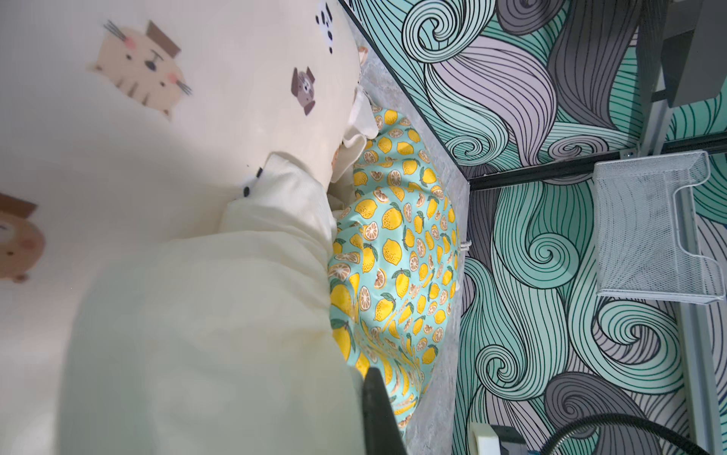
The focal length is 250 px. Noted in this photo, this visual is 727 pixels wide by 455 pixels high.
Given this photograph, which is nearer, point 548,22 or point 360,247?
point 360,247

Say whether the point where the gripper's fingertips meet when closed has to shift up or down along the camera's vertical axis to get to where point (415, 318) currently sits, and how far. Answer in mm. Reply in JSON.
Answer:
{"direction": "down", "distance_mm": 51}

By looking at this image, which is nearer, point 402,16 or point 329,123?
point 329,123

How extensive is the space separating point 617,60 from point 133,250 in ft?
2.21

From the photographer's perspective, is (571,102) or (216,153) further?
(571,102)

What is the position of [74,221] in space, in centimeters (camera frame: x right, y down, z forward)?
(-11.0, -0.3, 9.8)

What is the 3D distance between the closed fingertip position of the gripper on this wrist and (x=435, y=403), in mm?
580

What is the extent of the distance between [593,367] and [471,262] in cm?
33.1

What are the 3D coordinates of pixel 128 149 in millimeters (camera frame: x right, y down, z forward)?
(-98, -32, 107)

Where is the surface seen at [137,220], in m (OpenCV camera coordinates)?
(-0.100, -0.004, 0.114)

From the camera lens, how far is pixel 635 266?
1.648 feet

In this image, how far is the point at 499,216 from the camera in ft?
2.47

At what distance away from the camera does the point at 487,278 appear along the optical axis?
0.73m

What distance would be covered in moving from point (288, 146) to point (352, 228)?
9.4 cm

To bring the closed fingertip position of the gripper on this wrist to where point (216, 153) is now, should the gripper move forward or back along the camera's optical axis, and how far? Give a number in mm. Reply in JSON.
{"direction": "forward", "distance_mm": 43}

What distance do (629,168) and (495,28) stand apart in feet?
1.32

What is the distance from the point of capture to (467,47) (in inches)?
18.09

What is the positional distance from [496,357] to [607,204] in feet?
1.38

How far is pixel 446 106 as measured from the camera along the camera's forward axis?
583 millimetres

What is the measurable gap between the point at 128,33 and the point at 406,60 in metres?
0.50

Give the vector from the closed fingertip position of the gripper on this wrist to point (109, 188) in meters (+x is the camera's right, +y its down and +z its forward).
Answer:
(-0.103, -0.066, 0.009)

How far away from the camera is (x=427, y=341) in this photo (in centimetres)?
34.0

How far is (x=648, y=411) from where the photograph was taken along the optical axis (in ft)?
1.57

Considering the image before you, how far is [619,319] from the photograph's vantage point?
536mm

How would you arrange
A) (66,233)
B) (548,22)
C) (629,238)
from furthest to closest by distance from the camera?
(629,238), (548,22), (66,233)

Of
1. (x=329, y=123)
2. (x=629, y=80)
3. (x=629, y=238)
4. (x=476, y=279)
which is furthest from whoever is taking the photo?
(x=476, y=279)

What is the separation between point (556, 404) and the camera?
1.865 ft
